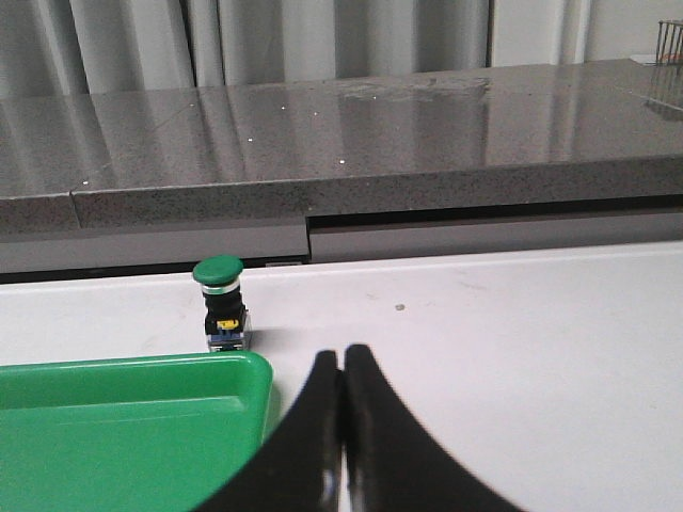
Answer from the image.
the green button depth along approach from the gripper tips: 0.27 m
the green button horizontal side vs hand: left
